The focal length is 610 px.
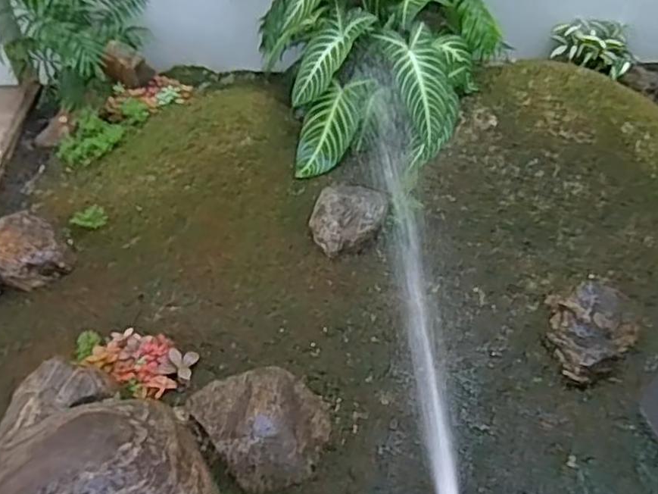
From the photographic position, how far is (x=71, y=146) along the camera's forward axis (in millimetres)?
1840

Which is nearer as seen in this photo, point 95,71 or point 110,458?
point 110,458

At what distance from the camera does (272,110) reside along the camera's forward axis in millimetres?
1753

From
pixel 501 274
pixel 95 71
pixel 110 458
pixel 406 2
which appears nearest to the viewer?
pixel 110 458

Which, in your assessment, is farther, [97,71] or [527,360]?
[97,71]

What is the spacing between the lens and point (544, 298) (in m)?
1.37

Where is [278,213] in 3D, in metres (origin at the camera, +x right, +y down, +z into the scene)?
(-0.128, -0.083, 1.566)

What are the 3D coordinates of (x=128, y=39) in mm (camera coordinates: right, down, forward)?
(-626, -647, 1996)

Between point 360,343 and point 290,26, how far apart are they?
0.90 metres

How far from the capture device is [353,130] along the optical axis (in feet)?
5.41

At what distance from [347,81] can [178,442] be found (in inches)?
39.85

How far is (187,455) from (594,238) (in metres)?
1.04

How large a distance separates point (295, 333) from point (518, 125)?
0.79m

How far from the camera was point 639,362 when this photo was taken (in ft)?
4.07

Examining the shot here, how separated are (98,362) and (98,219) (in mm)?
470

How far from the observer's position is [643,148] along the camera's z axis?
1.58 metres

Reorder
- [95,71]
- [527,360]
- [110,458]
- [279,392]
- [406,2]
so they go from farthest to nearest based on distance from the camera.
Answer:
[95,71]
[406,2]
[527,360]
[279,392]
[110,458]

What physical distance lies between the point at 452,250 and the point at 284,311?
431 mm

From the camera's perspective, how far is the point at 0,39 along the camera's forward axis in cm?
192.1

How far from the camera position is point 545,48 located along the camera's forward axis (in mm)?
2095

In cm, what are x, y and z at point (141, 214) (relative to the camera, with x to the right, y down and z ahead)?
(-48.0, -8.2, 159.8)

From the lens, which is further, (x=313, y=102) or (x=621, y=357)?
(x=313, y=102)

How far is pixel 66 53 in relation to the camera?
1.80 m
